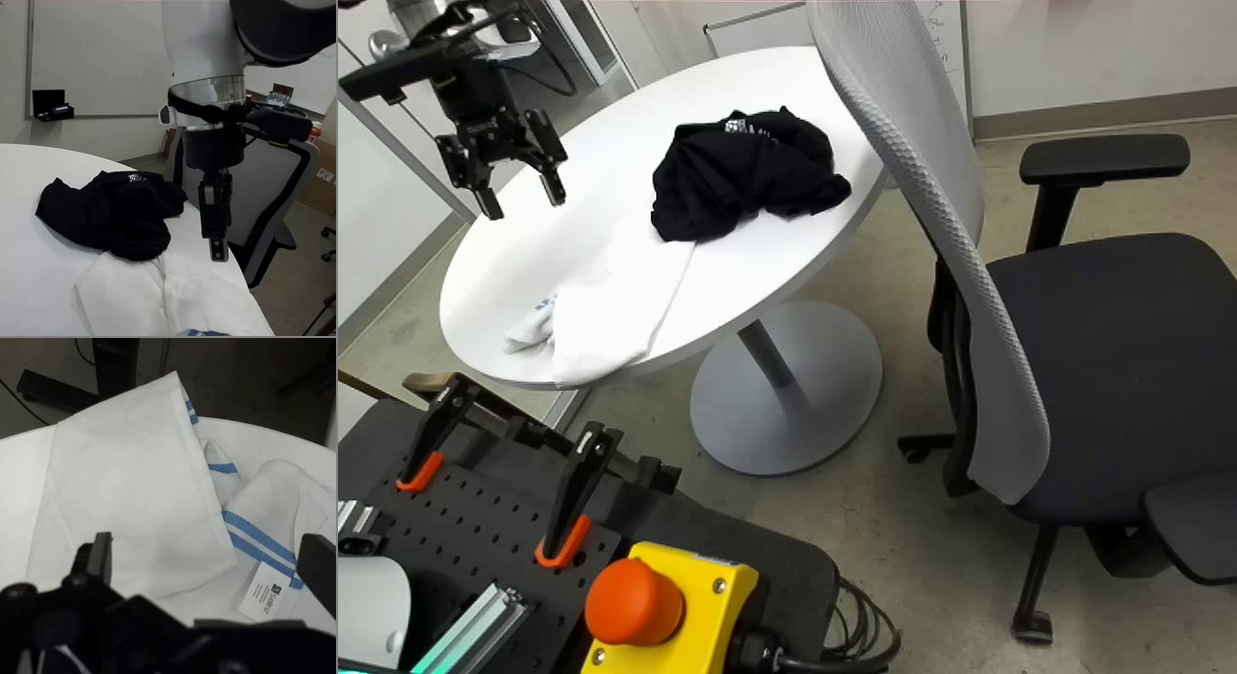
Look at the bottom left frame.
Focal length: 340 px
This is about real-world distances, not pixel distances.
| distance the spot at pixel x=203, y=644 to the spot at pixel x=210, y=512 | 0.231 m |
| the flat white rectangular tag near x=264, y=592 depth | 0.325 m |
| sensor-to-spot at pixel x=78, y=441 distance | 0.318 m |
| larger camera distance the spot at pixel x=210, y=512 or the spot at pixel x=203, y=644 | the spot at pixel x=210, y=512 |
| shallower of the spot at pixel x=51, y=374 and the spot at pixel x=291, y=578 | the spot at pixel x=291, y=578 |
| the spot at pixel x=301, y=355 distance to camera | 1.198 m |
